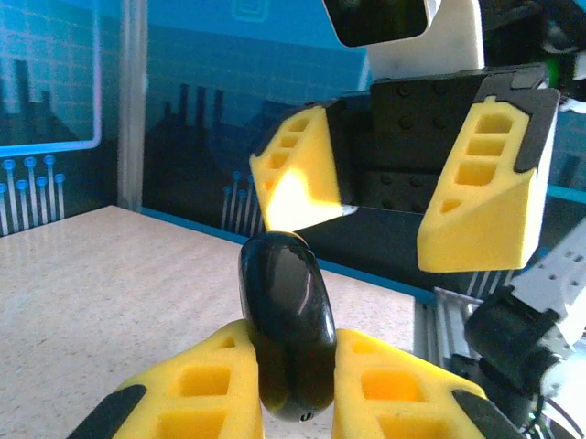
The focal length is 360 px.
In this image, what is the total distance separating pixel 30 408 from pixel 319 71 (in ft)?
2.106

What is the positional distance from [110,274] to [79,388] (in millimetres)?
231

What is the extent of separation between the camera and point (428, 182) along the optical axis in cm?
17.3

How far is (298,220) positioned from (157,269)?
0.511m

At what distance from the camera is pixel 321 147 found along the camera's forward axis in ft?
0.545

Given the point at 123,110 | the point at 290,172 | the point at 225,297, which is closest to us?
the point at 290,172

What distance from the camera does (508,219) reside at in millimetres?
103

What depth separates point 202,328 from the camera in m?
0.477

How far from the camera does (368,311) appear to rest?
23.03 inches

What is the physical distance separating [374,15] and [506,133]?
70mm

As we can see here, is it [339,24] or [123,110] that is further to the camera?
[123,110]

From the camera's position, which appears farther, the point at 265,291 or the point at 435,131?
the point at 435,131

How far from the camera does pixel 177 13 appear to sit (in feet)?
2.390

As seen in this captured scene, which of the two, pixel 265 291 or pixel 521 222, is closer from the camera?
pixel 265 291

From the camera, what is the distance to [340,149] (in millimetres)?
181

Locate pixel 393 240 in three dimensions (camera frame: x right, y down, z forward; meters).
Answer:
(0.199, 0.044, 0.708)

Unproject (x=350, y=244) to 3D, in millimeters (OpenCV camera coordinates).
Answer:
(118, 53, 739)

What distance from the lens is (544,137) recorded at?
10.6cm

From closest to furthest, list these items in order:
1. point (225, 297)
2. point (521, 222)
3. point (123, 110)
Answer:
point (521, 222), point (225, 297), point (123, 110)

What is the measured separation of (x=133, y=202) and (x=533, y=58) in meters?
0.843

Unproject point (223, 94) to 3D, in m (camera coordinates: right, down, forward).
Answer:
(-0.144, -0.260, 0.744)

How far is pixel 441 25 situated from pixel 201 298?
19.21 inches

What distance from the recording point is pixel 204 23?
0.717m
